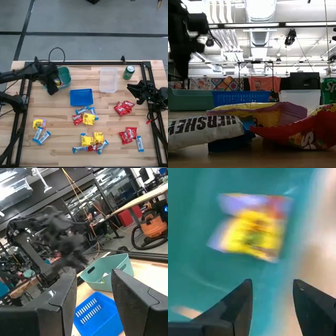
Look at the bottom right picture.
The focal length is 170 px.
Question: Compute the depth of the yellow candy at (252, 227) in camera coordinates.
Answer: 18.9 cm.

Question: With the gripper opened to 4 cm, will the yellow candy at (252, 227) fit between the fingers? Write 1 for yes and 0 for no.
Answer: 0

